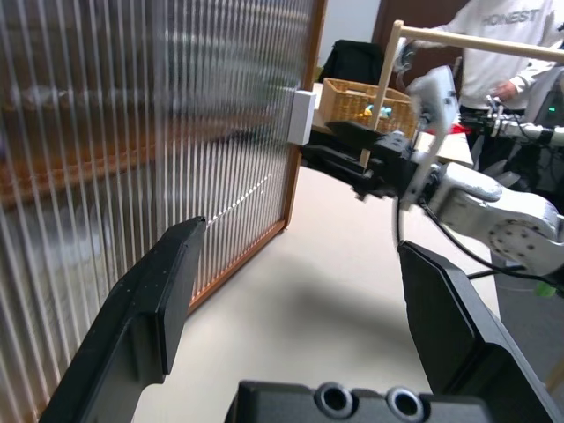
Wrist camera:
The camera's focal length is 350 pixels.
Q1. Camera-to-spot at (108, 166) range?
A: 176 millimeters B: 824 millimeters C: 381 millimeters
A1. A

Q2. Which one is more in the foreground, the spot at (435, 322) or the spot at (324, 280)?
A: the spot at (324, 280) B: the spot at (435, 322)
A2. B

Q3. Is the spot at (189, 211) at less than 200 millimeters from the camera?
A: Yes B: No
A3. B

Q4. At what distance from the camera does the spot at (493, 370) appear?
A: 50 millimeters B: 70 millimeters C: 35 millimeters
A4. B

